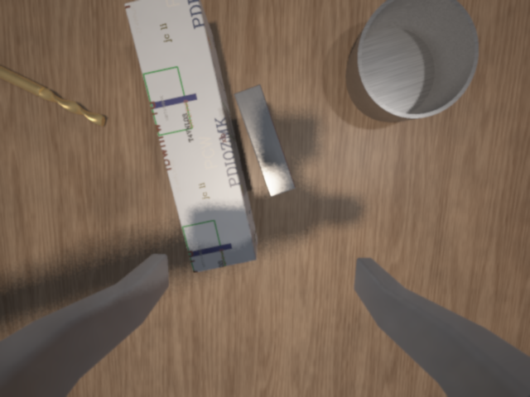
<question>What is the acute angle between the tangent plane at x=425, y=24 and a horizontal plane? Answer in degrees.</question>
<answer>~83 degrees.</answer>
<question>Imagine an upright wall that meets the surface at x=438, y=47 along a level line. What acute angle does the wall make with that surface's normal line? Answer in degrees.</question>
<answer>~82 degrees.</answer>
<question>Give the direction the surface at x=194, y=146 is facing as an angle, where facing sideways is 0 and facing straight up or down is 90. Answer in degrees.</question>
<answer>~90 degrees.</answer>
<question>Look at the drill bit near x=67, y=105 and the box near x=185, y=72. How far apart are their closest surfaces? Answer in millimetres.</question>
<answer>~78 mm.</answer>
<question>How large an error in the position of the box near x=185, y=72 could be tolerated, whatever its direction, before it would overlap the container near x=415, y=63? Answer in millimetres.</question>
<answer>~134 mm.</answer>
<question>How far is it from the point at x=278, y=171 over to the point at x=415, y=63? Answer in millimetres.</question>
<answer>~232 mm.</answer>
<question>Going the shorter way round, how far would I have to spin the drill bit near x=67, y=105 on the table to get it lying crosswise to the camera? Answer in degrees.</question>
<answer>~26 degrees.</answer>
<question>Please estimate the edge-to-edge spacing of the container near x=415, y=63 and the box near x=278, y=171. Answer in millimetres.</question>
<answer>~100 mm.</answer>
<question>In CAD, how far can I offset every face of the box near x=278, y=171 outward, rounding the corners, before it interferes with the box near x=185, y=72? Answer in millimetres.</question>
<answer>~14 mm.</answer>
